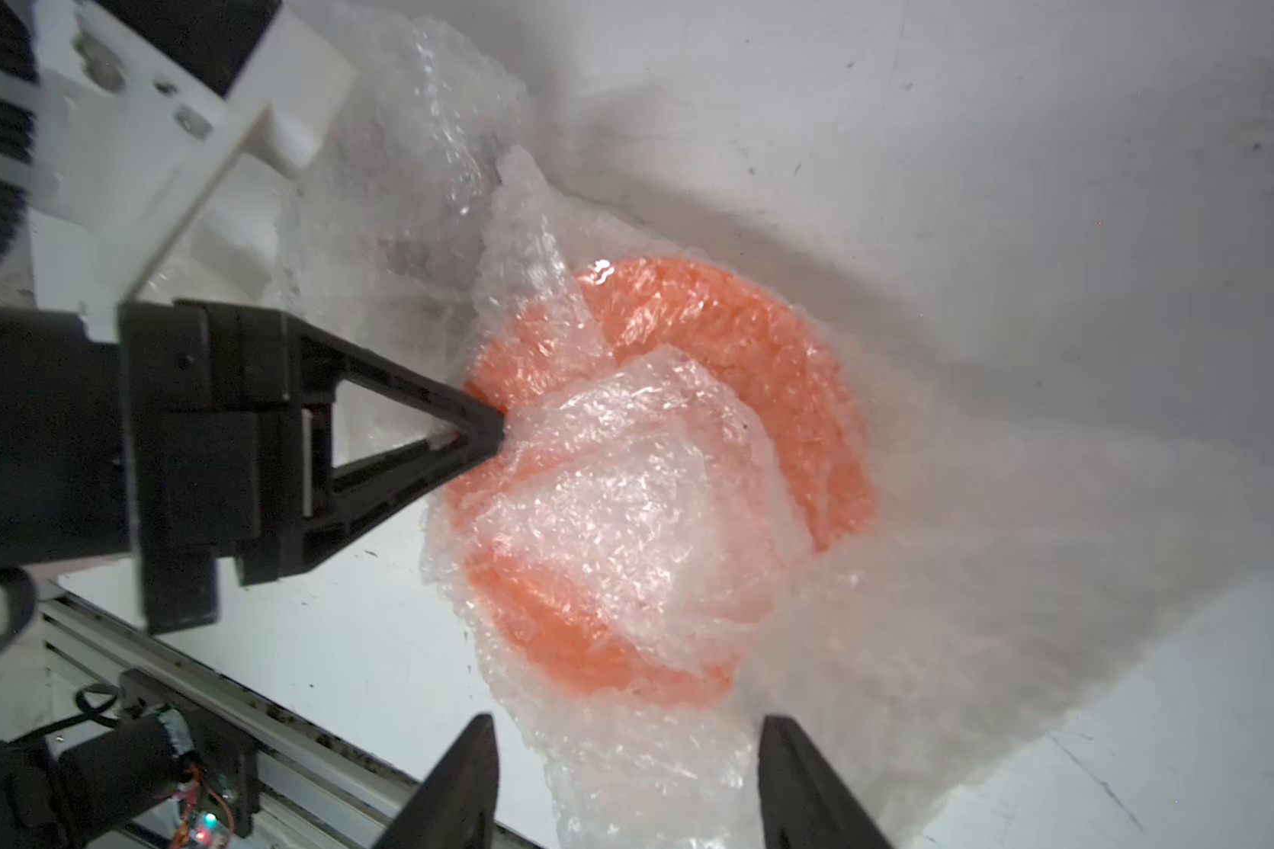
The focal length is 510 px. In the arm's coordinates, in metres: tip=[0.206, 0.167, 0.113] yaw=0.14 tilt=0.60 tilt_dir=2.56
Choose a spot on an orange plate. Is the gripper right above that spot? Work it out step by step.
Orange plate: pixel (741, 341)
Going straight down, the gripper lands at: (753, 581)
Offset right in the image ≈ -0.001 m
Offset up in the image ≈ 0.080 m
Image right, in the arm's axes = (cos(yaw), sin(yaw)) = (cos(0.14), sin(0.14)) = (0.990, 0.140)
Image up, in the arm's axes = (-sin(yaw), cos(yaw)) = (-0.140, 0.990)
Move = offset right * image right + offset up * image up = -0.001 * (0.990, 0.140) + 0.080 * (-0.140, 0.990) = (-0.012, 0.079) m
Target = tip + move = (0.206, 0.167) + (-0.012, 0.079) = (0.194, 0.246) m
Distance to move = sqrt((-0.012)^2 + 0.079^2) = 0.080 m
Lined up (within 0.02 m)? 0.080 >= 0.02, so no
